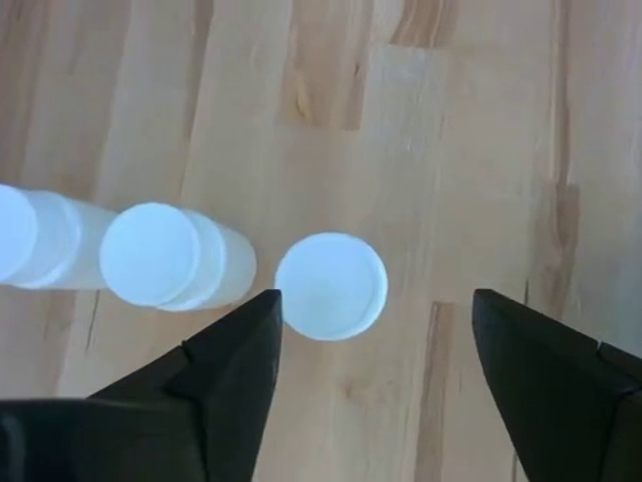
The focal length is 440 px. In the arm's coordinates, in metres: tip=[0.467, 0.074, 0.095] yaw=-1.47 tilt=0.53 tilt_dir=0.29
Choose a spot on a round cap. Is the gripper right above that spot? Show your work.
Round cap: pixel (332, 275)
Going straight down, the gripper lands at: (392, 310)
Offset right in the image: about -0.019 m
Offset up in the image: about 0.011 m
Image right, in the arm's axes = (cos(yaw), sin(yaw)) = (cos(-1.47), sin(-1.47)) = (0.101, -0.995)
Image up, in the arm's axes = (-sin(yaw), cos(yaw)) = (0.995, 0.101)
Move = offset right * image right + offset up * image up = -0.019 * (0.101, -0.995) + 0.011 * (0.995, 0.101) = (0.009, 0.020) m
New position = tip + move = (0.467, 0.074) + (0.009, 0.020) = (0.476, 0.094) m
Length of the move = sqrt(0.009^2 + 0.020^2) = 0.022 m
Lined up (within 0.02 m)? 0.022 >= 0.02, so no
